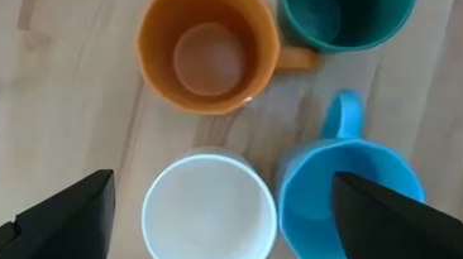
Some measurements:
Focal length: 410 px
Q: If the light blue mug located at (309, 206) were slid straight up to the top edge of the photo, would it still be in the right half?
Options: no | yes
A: yes
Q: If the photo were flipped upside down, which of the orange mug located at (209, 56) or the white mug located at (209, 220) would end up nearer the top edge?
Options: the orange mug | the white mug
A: the white mug
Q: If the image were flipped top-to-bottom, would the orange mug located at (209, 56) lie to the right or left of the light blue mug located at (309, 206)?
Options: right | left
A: left
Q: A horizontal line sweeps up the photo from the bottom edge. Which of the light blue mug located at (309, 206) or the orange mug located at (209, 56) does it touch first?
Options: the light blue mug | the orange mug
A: the light blue mug
